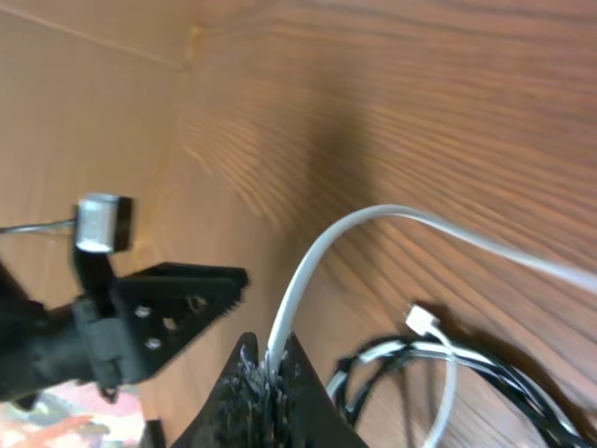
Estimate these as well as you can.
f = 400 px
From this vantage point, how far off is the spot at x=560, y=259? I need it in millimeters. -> 201 mm.
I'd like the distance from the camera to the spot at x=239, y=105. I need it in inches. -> 20.9 in.
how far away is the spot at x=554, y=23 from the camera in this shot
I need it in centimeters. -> 21.8 cm.
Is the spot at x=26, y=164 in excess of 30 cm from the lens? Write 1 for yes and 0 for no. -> 1
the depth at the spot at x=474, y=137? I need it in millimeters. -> 246 mm.
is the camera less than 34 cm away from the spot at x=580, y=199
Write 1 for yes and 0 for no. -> 1
